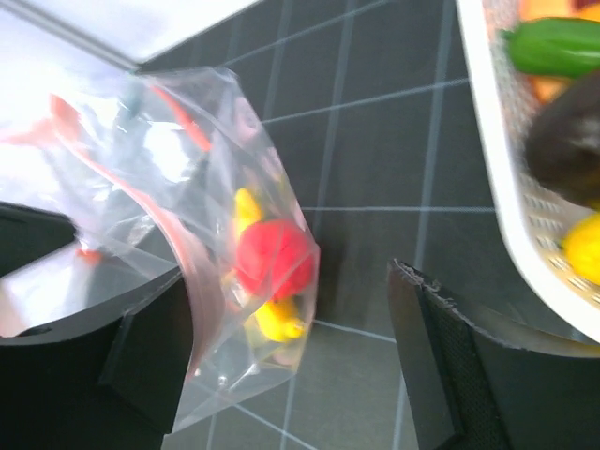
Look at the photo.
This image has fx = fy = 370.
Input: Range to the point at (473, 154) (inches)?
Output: 11 inches
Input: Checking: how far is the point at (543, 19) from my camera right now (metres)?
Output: 0.20 metres
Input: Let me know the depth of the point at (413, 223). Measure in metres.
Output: 0.30 metres
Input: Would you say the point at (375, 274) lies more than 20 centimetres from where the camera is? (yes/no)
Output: Yes
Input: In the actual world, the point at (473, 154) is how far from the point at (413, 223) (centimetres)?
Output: 7 centimetres
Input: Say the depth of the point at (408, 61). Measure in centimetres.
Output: 33 centimetres
